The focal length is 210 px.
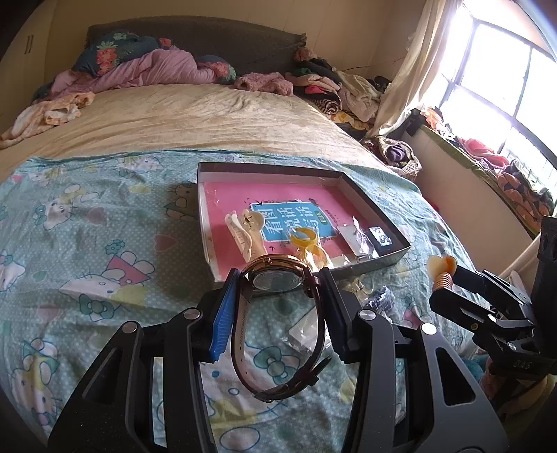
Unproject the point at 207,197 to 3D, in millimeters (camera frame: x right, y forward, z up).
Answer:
(-108, 314, 39)

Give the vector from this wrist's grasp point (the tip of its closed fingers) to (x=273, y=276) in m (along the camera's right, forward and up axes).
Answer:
(-0.002, -0.016, 0.005)

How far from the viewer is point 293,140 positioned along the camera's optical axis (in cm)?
63.8

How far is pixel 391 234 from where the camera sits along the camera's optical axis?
33.4 centimetres

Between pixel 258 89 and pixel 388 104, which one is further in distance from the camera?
pixel 388 104

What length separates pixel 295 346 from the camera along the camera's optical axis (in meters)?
0.182

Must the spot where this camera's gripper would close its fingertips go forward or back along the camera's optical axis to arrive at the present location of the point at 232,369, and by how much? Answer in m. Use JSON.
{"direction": "forward", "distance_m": 0.023}

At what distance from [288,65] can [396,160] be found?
1310 millimetres

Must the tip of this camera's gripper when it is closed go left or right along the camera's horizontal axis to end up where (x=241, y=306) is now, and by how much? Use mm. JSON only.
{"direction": "left", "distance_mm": 19}

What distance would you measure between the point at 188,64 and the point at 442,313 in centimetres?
156.2

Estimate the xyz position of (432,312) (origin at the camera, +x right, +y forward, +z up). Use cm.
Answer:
(23.7, 24.5, -13.9)

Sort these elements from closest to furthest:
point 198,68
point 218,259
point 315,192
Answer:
point 218,259 < point 315,192 < point 198,68

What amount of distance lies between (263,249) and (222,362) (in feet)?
0.431

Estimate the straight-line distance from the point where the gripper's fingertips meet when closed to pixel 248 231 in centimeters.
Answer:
11.6

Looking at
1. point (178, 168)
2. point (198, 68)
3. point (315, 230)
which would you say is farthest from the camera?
point (198, 68)

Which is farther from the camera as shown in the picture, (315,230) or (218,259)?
(315,230)

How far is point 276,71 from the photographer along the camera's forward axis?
5.383 ft

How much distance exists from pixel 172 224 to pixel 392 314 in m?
0.320

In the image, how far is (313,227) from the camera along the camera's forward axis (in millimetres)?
321

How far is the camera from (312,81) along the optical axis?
1394 mm

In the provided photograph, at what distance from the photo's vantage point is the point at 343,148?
28.35 inches

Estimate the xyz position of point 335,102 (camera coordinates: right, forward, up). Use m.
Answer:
(0.455, 1.479, 0.954)

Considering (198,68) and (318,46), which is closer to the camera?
(198,68)

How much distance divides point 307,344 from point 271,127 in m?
0.661

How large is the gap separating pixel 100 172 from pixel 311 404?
457mm

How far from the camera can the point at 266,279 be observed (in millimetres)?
115

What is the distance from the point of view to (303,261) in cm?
24.3
